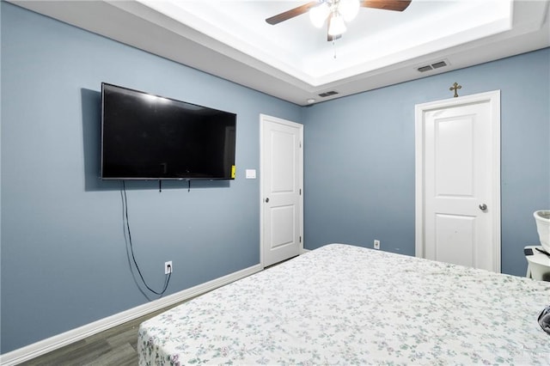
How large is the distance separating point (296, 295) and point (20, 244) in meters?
1.95

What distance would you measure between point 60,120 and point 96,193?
600mm

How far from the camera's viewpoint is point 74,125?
1.96 m

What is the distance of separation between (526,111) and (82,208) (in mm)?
4050

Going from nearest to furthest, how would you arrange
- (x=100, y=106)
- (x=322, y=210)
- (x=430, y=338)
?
(x=430, y=338) → (x=100, y=106) → (x=322, y=210)

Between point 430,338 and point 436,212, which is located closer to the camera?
point 430,338

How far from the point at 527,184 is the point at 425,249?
1177mm

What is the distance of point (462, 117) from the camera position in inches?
110

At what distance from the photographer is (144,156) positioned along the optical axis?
7.27 feet

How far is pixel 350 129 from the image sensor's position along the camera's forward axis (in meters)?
3.60

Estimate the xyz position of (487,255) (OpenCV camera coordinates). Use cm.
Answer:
(223, 76, 266)

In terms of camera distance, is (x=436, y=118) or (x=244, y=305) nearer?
(x=244, y=305)

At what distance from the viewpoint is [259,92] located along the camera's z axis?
3.44 metres

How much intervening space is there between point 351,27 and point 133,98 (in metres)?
2.23

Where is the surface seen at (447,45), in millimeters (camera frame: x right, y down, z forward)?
(1600, -1273, 2357)

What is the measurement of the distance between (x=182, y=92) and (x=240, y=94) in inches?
31.0

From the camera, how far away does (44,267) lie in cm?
184

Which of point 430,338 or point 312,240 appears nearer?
point 430,338

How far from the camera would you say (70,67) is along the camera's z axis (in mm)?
1944

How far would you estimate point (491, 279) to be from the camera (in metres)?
1.32

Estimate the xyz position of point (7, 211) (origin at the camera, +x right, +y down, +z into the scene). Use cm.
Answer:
(-180, 19, 171)

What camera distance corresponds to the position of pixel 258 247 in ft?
11.3

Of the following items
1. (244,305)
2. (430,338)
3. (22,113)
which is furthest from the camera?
(22,113)
